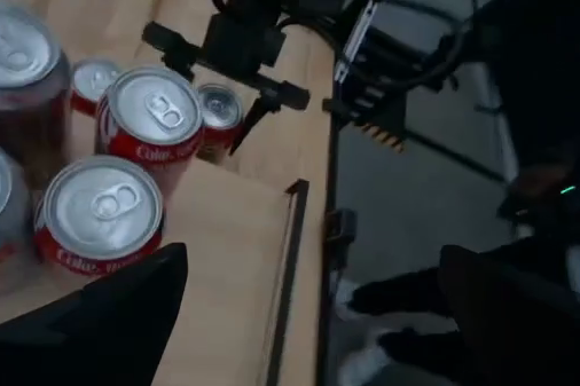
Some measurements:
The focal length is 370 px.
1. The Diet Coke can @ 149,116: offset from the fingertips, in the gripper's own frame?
left by 0.087 meters, up by 0.027 meters, forward by 0.119 meters
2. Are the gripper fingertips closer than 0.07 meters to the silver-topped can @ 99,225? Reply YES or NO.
NO
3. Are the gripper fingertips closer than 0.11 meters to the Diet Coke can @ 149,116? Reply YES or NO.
NO
